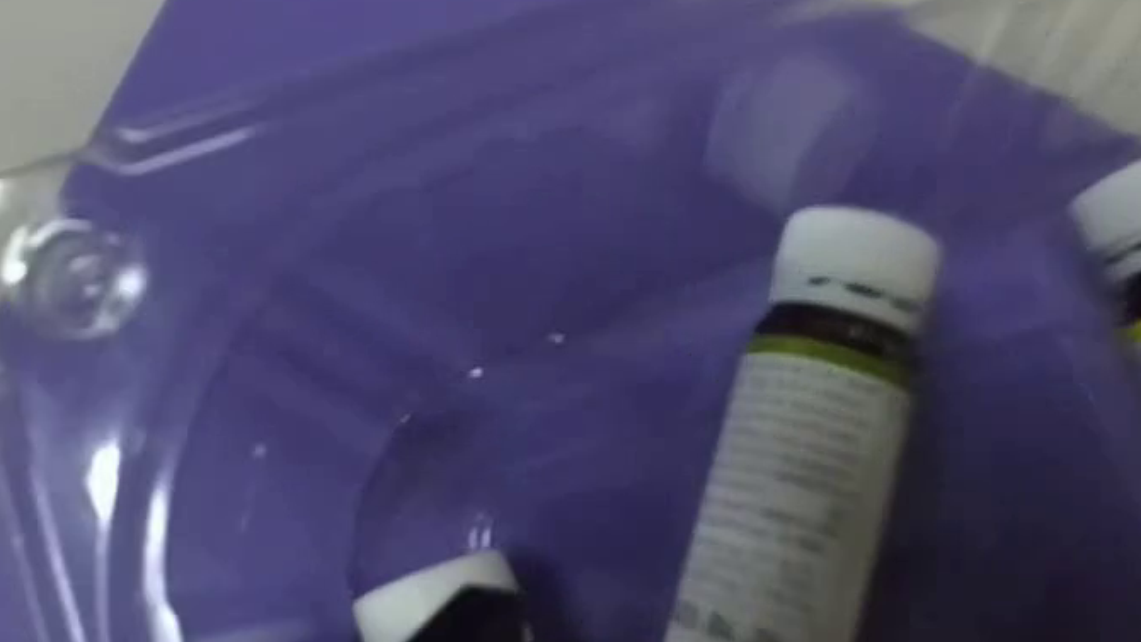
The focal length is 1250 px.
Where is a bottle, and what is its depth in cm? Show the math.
Position in the image: (806, 462)
Edges: (708, 477), (884, 523)
Size in pixels = √((884 - 708)² + (523 - 477)²) = 182 px
Actual size ≈ 2.4 cm
Distance from the camera = focal length · actual size / size in pixels = 1250 · 2.4 / 182 = 16.5 cm
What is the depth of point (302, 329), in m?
0.18
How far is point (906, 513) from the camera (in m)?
0.19
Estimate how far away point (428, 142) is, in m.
0.19
